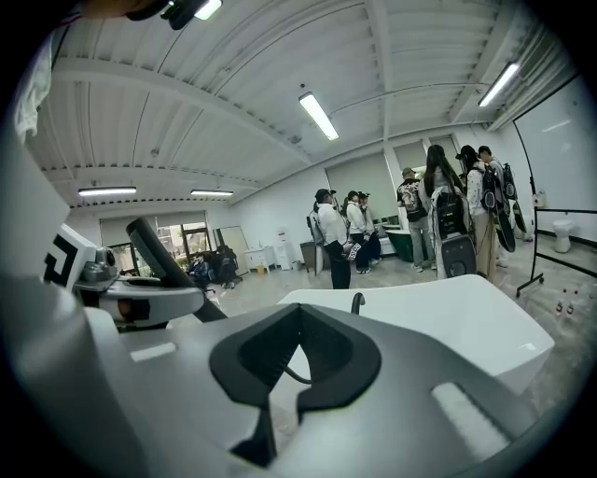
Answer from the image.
In this photo, of the point at (360, 260) and the point at (302, 190), the more distant one is the point at (302, 190).
The depth of the point at (218, 222) exceeds that of the point at (318, 236) by 2.90 metres.
Relative to the camera, the point at (311, 262) sits at a depth of 3.34 metres.
From the lens, the point at (341, 175) is about 3.37 metres away.
